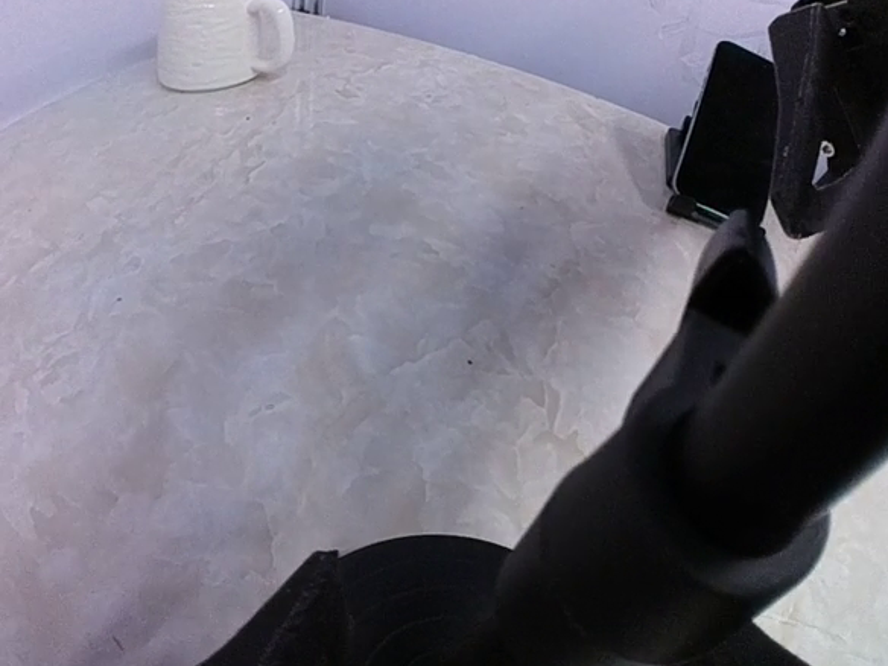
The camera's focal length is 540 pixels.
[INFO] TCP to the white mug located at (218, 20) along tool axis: 34.4 centimetres
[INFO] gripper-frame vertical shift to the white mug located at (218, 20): up by 14.0 centimetres
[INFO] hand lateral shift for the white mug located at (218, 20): left by 21.0 centimetres
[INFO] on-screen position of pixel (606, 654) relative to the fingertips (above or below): below
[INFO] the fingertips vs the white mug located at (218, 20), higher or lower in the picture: lower
